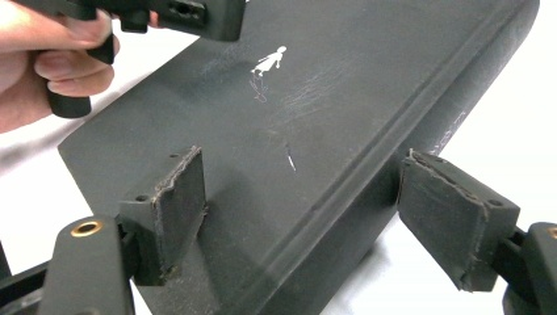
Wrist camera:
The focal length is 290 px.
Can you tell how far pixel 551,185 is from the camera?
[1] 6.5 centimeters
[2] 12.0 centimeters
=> [2] 12.0 centimeters
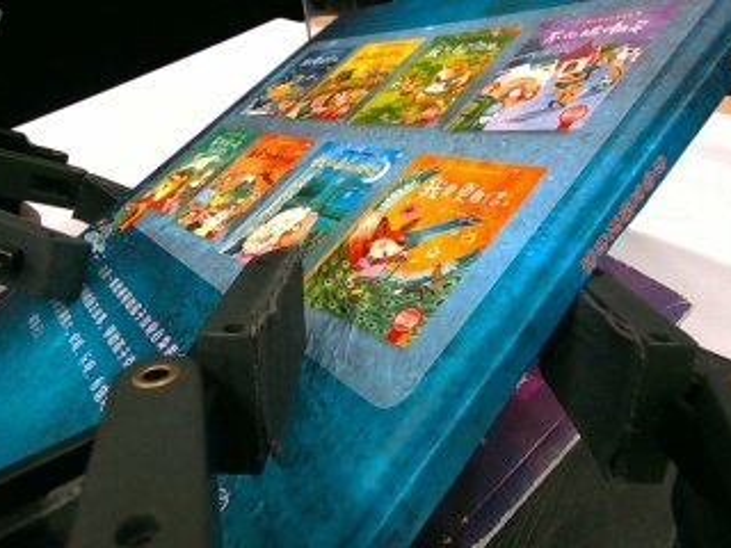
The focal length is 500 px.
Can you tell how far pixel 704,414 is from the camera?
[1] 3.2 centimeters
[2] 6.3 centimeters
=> [2] 6.3 centimeters
